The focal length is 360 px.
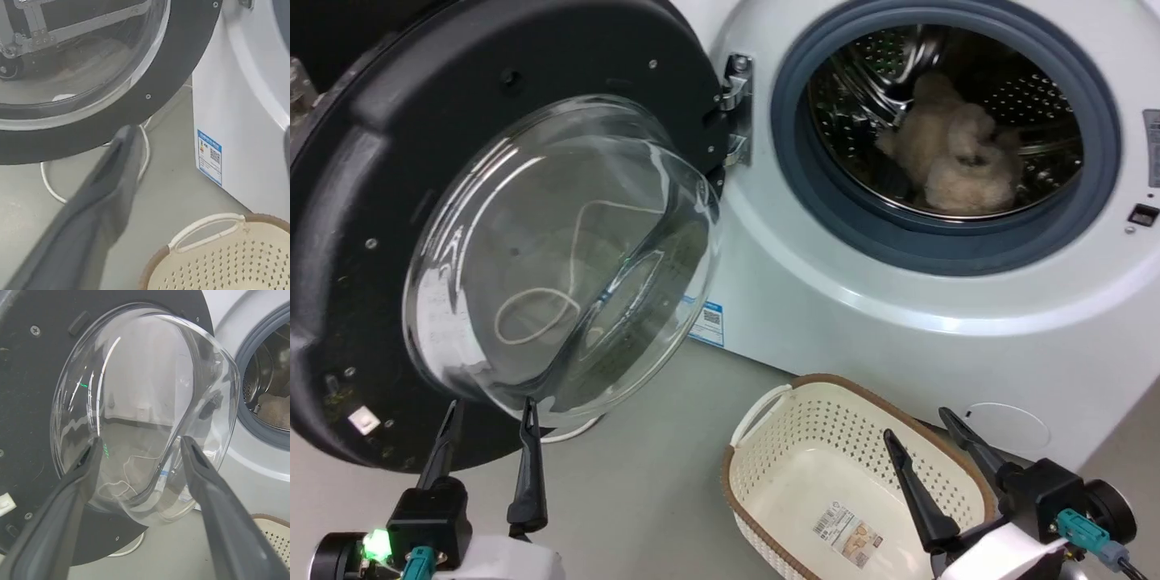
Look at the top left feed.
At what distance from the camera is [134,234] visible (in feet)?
2.30

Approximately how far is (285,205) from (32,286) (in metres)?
0.56

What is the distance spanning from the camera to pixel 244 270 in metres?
0.57

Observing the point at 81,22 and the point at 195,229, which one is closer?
the point at 81,22

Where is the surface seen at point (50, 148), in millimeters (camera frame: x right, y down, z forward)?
(-123, 4, 497)

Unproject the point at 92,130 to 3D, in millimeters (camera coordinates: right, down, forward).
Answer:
(-70, -20, 496)

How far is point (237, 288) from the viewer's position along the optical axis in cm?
58.1

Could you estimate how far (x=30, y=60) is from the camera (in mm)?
384

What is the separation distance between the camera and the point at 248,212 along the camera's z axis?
69.5cm

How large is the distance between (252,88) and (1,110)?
1.086 ft

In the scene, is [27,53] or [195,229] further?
[195,229]

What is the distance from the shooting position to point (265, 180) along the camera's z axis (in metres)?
0.58

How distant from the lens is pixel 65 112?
1.287ft

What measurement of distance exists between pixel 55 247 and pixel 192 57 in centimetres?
42.8

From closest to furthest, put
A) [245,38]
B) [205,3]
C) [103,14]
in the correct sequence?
[103,14] → [205,3] → [245,38]

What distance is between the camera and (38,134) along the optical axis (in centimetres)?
48.0

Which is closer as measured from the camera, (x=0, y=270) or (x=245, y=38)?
(x=245, y=38)

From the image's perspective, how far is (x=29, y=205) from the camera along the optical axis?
0.81 metres

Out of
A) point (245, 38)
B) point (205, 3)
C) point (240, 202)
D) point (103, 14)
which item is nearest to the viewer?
point (103, 14)

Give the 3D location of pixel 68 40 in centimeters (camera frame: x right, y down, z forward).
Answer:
(-7.9, -10.9, 37.9)

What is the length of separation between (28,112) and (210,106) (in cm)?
32.7

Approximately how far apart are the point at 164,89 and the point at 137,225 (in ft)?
1.07
